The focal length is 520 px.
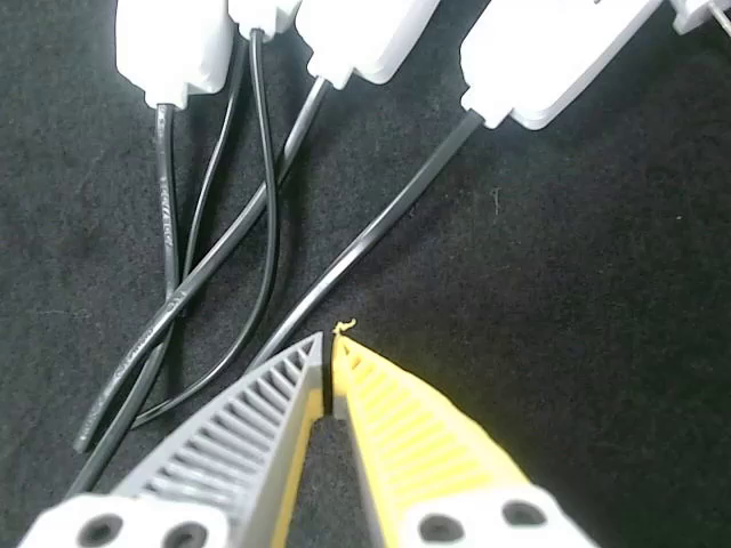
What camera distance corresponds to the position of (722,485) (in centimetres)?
12.1

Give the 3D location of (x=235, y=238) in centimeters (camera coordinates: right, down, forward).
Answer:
(-3.4, -0.9, 15.2)

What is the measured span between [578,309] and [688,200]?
0.04 meters

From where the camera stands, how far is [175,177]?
16.3 centimetres

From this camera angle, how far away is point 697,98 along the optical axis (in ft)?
0.44

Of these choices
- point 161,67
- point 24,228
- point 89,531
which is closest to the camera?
point 89,531

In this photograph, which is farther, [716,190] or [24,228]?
[24,228]

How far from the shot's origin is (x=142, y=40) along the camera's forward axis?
0.15m

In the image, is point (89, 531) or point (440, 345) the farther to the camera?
point (440, 345)

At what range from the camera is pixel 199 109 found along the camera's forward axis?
164 millimetres

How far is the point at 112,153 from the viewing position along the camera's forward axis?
0.17 metres

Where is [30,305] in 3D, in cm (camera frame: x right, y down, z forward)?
(-10.5, 1.2, 16.9)

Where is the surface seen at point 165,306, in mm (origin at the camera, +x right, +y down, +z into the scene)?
(-55, 12, 153)

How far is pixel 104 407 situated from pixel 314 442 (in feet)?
0.22

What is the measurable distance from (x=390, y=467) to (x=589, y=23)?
0.10 m

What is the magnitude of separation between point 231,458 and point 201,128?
110mm

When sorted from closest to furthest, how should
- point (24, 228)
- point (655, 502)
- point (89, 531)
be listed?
1. point (89, 531)
2. point (655, 502)
3. point (24, 228)

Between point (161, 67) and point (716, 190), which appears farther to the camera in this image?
point (161, 67)

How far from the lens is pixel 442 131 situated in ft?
0.48

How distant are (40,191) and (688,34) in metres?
0.20

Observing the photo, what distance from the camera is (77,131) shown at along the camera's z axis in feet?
0.57

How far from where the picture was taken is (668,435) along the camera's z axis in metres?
0.12

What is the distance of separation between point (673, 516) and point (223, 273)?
0.434 feet
